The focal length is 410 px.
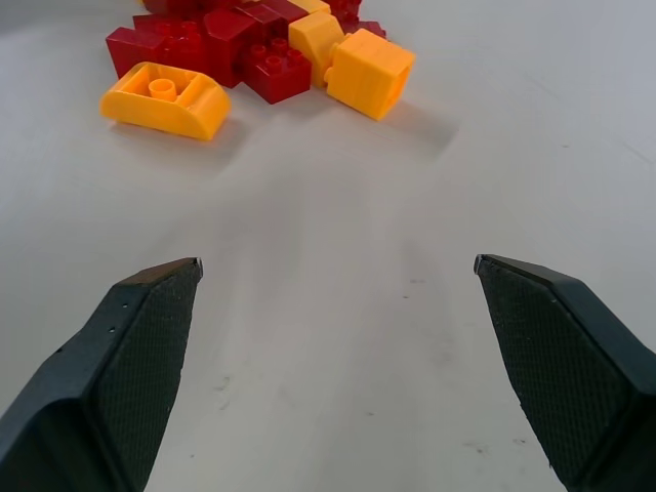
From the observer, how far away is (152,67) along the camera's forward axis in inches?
8.05

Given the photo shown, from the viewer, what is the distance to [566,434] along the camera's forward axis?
0.07 m

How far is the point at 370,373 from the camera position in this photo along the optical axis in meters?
0.14

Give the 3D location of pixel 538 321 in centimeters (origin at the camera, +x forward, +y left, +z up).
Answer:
(7.6, -4.1, -1.5)

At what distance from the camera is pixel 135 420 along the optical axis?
0.215 ft

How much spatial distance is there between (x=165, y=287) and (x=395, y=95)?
0.650ft

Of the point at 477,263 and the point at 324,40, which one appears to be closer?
the point at 477,263

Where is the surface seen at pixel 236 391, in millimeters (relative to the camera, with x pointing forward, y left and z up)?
(139, 29, -50)

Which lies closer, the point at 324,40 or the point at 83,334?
the point at 83,334

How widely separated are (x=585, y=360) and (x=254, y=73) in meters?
0.22

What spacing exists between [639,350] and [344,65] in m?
0.20

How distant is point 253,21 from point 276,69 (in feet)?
0.11

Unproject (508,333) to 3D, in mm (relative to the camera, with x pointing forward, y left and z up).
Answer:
(88, -41, -19)

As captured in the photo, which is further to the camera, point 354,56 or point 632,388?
point 354,56

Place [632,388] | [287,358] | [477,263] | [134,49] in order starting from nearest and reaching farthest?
[632,388] → [477,263] → [287,358] → [134,49]

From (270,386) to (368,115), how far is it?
16.5cm

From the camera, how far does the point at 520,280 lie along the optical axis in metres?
0.08

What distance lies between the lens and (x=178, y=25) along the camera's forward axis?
0.23m

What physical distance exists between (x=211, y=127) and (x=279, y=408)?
139mm

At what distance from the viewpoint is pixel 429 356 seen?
5.58 inches

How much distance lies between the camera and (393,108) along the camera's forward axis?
0.827 feet

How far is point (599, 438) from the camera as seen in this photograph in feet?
0.20

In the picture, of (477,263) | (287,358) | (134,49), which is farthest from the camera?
(134,49)
